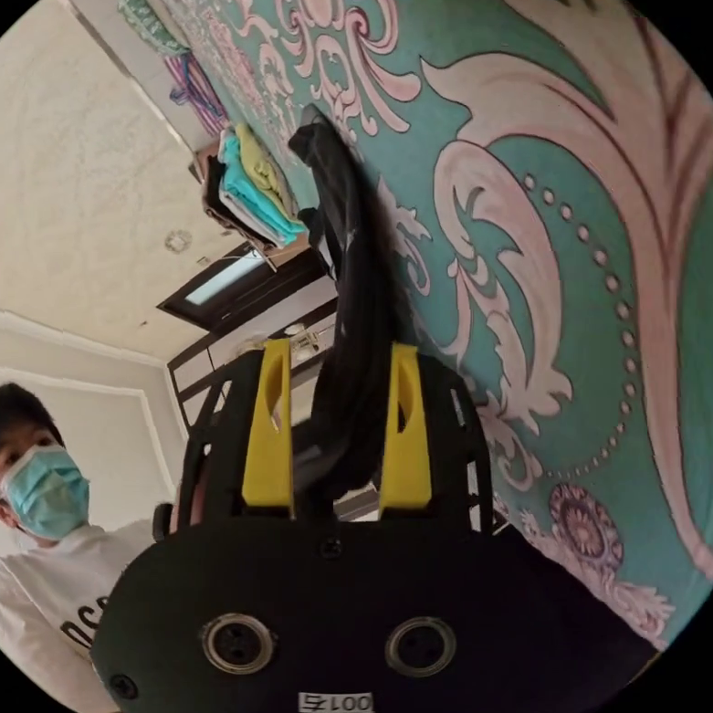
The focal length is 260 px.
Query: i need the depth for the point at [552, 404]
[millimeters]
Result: Approx. 78 millimeters
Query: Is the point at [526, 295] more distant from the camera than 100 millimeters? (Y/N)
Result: N
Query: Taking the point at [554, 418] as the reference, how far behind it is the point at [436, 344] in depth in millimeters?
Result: Approx. 107 millimeters
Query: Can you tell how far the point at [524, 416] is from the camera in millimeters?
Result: Approx. 102 millimeters
